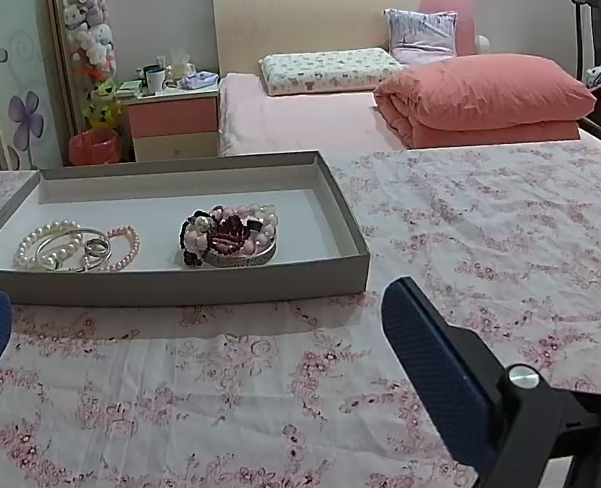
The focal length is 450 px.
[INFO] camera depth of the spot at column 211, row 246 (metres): 0.35
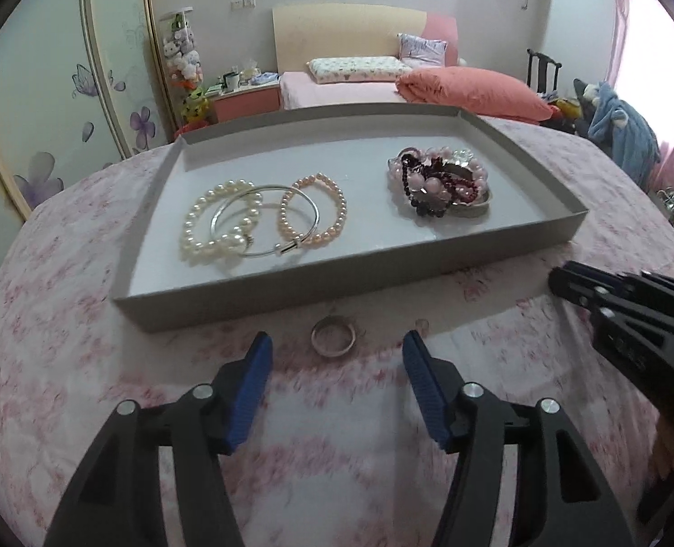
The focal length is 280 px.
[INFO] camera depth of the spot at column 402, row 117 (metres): 0.27
